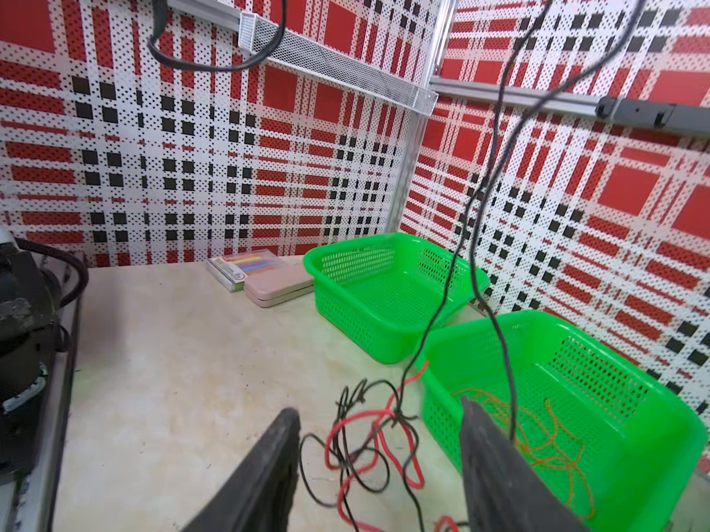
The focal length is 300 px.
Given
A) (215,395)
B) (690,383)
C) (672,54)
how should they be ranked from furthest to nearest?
(690,383) → (672,54) → (215,395)

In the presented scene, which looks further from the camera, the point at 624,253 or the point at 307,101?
the point at 307,101

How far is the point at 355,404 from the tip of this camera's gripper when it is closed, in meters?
0.34

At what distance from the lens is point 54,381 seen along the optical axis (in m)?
0.36

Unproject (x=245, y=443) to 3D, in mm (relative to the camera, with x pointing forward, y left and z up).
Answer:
(341, 120, -182)

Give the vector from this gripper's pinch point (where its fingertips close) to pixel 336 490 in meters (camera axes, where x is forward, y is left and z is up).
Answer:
(0.220, 0.026, -0.169)

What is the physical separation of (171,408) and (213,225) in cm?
41.7

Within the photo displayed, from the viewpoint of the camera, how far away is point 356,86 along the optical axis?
0.65 meters

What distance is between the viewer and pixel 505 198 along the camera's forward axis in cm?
68.6

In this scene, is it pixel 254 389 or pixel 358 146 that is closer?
pixel 254 389

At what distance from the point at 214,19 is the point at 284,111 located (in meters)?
0.18

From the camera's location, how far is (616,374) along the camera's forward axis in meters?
0.46

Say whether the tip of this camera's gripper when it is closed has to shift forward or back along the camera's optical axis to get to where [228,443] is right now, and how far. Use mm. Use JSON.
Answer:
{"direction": "forward", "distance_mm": 241}

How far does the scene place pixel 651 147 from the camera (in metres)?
0.46

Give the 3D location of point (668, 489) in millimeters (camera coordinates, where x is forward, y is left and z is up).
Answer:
(275, -311, -207)

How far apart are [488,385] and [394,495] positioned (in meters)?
0.25

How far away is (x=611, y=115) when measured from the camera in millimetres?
473

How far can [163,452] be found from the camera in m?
0.32

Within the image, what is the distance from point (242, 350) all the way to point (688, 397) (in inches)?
29.01

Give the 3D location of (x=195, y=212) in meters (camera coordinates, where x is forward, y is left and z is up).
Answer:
(0.656, 0.334, 0.108)

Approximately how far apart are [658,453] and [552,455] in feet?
0.45

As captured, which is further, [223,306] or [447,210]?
[447,210]

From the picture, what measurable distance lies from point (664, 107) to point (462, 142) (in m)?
0.40

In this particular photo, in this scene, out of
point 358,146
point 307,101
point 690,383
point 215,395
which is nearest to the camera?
point 215,395

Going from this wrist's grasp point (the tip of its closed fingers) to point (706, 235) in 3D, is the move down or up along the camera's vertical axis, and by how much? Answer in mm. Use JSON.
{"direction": "up", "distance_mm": 94}

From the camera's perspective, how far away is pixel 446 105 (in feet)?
2.56

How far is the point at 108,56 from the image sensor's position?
0.49 m
